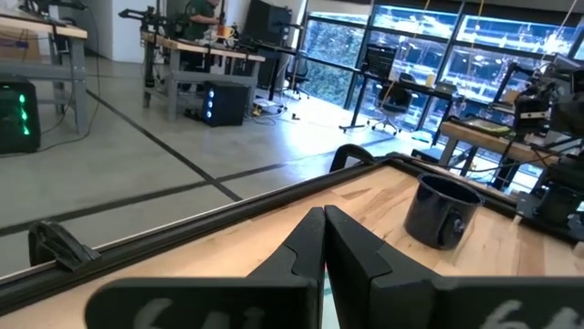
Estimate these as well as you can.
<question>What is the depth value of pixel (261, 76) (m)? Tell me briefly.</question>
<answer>Maybe 5.05 meters.</answer>
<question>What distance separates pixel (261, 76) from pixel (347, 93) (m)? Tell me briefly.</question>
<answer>1.54 meters</answer>
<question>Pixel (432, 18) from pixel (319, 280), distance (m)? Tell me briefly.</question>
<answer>approx 5.14 meters</answer>
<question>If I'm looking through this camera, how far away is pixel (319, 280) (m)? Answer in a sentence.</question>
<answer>It's 0.06 meters away.</answer>
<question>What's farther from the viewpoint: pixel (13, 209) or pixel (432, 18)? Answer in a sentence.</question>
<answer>That's pixel (432, 18).</answer>
